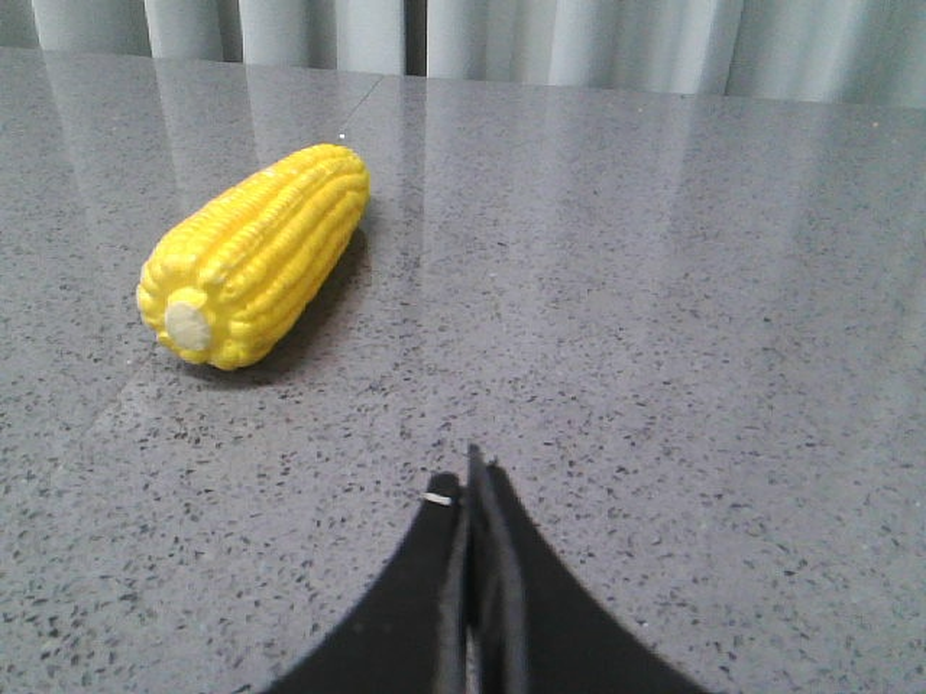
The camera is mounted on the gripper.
[request] how do i move the hand so it points straight at the corn at (x=229, y=278), left/right and up/down
A: left: 76 mm and up: 8 mm
B: right: 76 mm and up: 8 mm
[reply] A: left: 76 mm and up: 8 mm
[request] Give the along-axis distance from the fingertip plane to the corn at (x=229, y=278).
A: 117 mm
B: 206 mm
[reply] A: 117 mm
